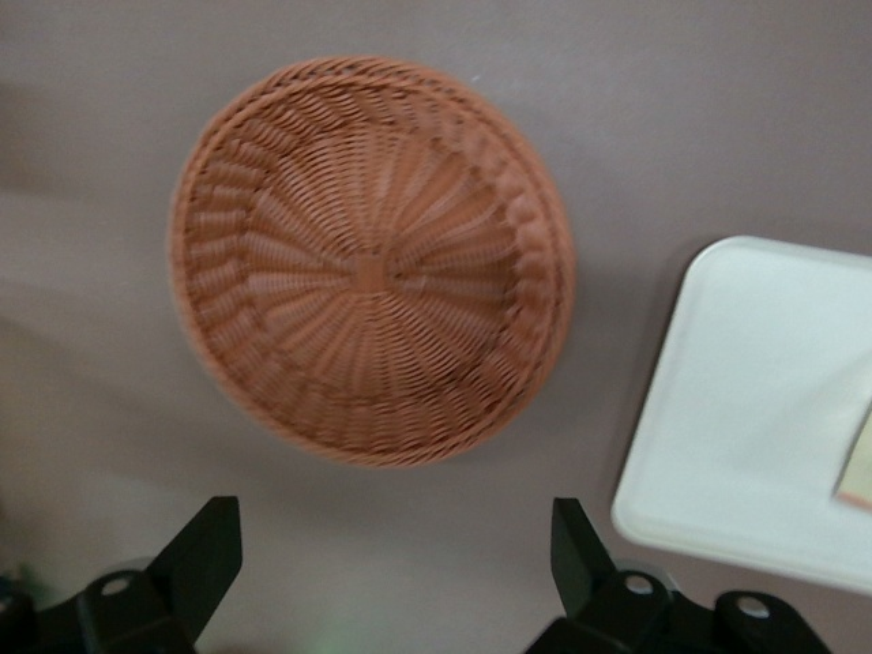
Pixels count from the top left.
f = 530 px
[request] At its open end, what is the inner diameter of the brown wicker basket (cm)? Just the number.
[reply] 27.2
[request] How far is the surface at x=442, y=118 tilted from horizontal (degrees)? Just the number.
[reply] 65
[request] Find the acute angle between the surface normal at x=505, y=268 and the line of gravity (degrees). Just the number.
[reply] 9
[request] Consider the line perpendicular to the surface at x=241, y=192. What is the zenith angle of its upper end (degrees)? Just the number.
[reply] 58
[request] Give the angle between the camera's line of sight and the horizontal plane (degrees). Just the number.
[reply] 71
